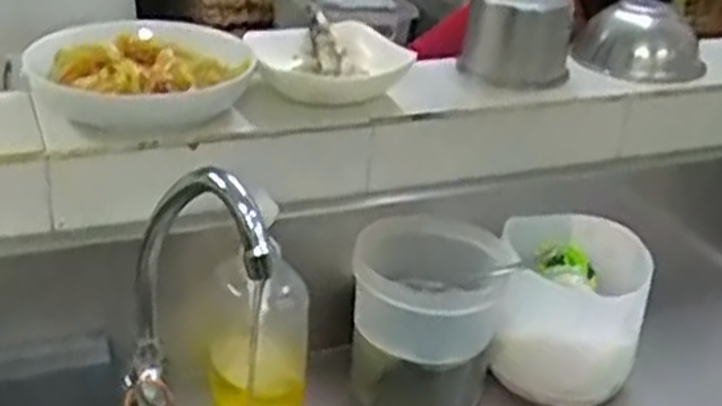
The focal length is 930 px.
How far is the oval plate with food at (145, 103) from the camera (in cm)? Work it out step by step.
Edges: (21, 72), (254, 72)
Actual size: about 21.6 cm
Size in the image = 254 - 21 = 233 px
Distance from the camera = focal length * actual size / size in the image = 930 * 21.6 / 233 = 86.2 cm
